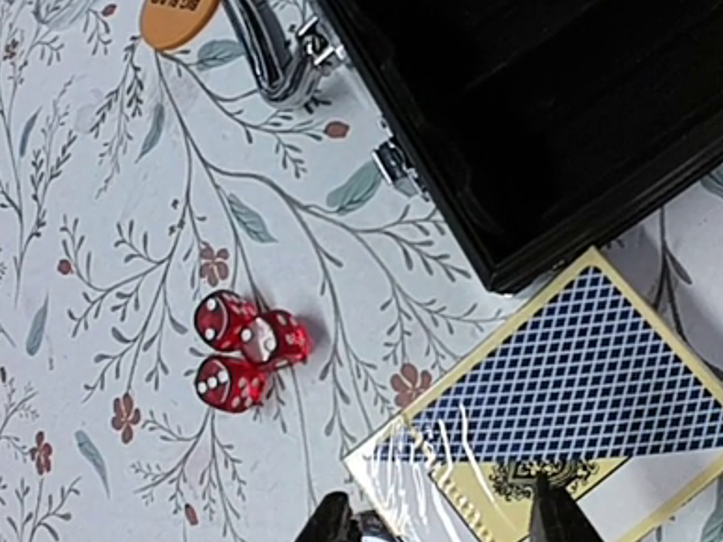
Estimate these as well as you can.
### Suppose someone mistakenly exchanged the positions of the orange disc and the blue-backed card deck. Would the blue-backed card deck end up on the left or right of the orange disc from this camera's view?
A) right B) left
B)

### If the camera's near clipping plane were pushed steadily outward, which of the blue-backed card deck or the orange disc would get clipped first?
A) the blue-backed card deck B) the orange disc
A)

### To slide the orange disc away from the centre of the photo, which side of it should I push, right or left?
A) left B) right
B)

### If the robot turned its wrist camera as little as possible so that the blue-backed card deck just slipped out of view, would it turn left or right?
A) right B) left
B)

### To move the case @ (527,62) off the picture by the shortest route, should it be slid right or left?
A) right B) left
A)

